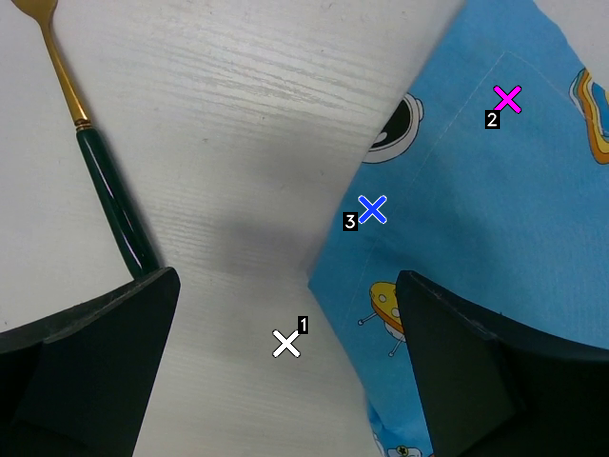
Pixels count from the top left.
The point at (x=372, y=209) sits 19.2 cm from the camera.
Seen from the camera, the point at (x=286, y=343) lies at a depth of 21.4 cm.
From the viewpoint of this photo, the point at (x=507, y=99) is 17.8 cm away.
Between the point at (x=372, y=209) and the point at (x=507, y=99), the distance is 8.3 cm.
